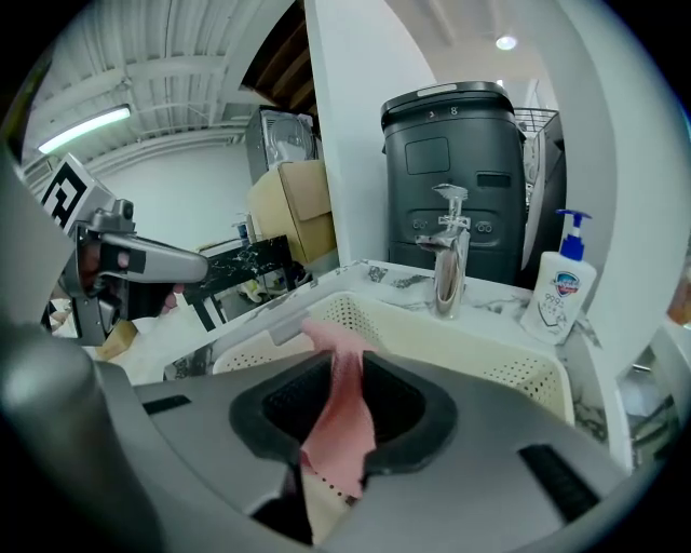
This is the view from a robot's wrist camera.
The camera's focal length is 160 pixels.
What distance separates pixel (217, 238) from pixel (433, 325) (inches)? 130.8 inches
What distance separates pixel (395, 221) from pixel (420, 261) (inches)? 7.8 inches
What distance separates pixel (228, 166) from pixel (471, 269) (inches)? 142.9 inches
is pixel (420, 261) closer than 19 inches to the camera no
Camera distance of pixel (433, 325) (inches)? 8.1 inches
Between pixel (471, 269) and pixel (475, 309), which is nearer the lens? pixel (475, 309)
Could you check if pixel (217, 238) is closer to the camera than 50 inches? no
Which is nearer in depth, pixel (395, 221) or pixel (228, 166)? pixel (395, 221)
